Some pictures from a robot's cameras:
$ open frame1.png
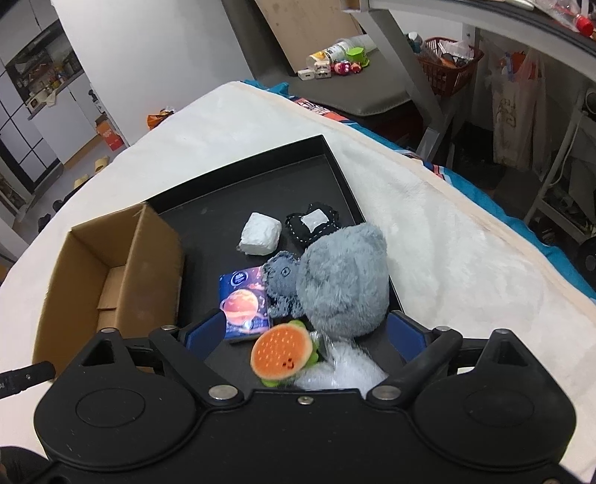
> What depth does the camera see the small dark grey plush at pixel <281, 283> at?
25.6 cm
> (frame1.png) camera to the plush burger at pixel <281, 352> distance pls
21.3 cm
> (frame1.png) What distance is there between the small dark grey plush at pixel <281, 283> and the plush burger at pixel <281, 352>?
6.7 cm
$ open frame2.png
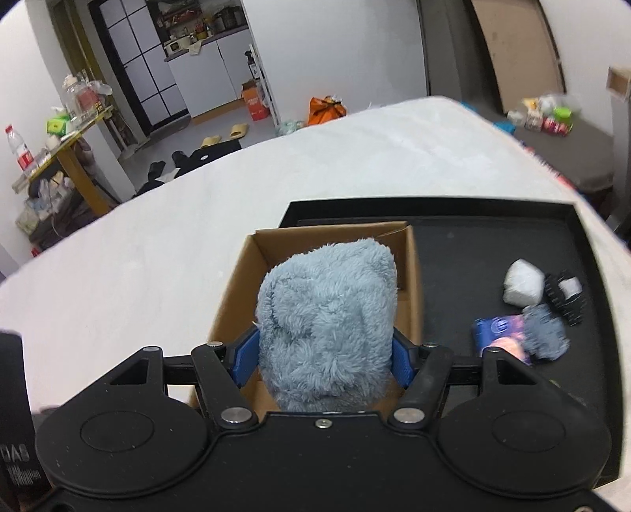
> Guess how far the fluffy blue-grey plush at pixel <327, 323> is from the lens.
10.8 cm
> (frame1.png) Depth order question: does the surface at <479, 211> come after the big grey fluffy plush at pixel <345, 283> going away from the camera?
Yes
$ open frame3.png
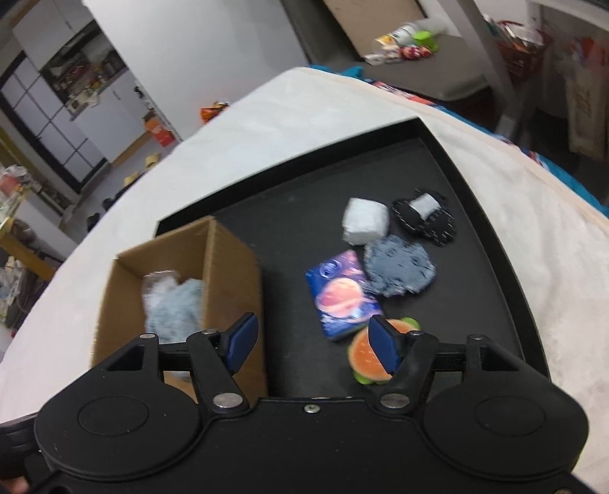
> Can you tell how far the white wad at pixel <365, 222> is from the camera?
25.6 cm
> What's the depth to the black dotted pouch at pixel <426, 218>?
25.0 cm
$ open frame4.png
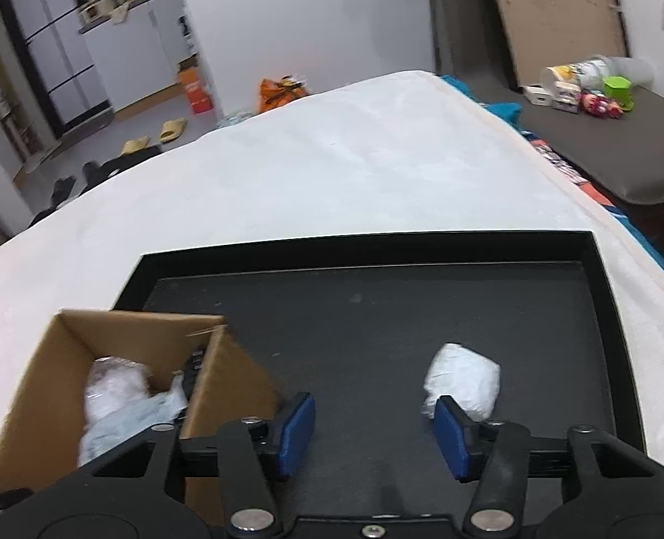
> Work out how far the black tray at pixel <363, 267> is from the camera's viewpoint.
32.6 cm
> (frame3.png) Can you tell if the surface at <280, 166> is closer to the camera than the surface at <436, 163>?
No
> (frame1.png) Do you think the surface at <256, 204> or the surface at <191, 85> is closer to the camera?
The surface at <256, 204>
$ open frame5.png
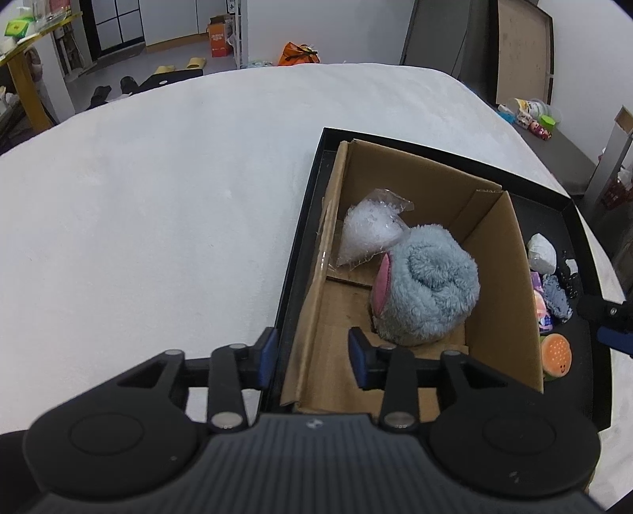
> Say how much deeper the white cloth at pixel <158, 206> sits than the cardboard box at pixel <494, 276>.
9.3 cm
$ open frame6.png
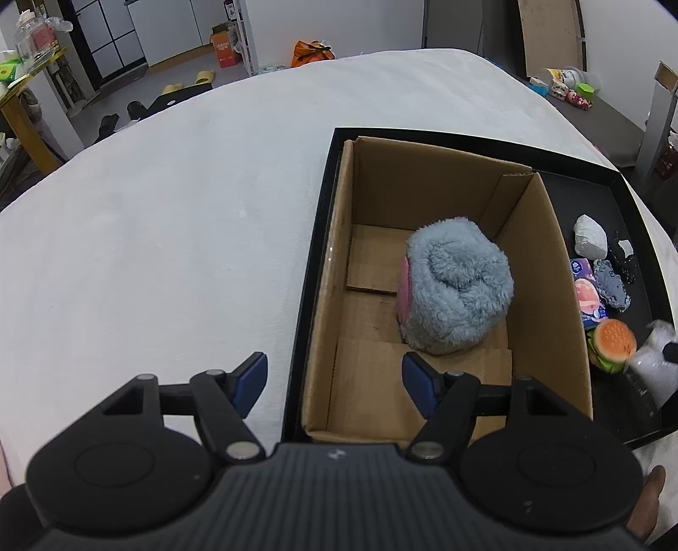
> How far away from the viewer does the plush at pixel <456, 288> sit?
18.6 cm
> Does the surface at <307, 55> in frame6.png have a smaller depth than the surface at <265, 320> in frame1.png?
No
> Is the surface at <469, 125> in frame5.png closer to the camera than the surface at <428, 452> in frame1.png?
No
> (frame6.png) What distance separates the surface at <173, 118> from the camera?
45.3 cm
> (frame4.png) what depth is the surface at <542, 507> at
17.8 cm
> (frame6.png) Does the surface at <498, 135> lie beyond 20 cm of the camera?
Yes
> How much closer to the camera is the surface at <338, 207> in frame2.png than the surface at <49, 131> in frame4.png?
208.8 cm
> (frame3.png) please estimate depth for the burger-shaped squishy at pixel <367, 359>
19.7 cm
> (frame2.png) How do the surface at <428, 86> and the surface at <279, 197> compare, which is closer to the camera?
The surface at <279, 197>
